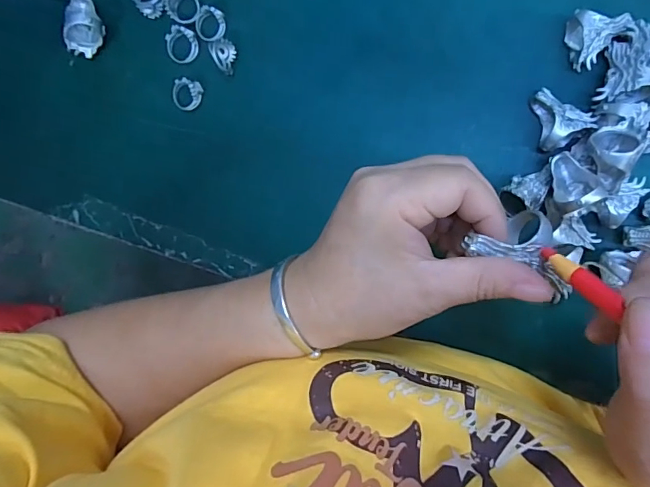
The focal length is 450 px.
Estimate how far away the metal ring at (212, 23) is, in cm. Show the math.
Opposite edges: (208, 5), (208, 42)
Real size ≈ 2.5 cm
Apparent size = 42 - 5 = 37 px
Depth = focal length · real size / apparent size = 450 · 2.5 / 37 = 30.4 cm
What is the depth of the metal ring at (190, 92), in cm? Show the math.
Opposite edges: (187, 77), (187, 112)
Real size ≈ 2.4 cm
Apparent size = 112 - 77 = 35 px
Depth = focal length · real size / apparent size = 450 · 2.4 / 35 = 30.9 cm
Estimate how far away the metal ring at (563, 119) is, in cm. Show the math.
Opposite edges: (537, 118), (597, 118)
Real size ≈ 3.5 cm
Apparent size = 597 - 537 = 60 px
Depth = focal length · real size / apparent size = 450 · 3.5 / 60 = 26.2 cm
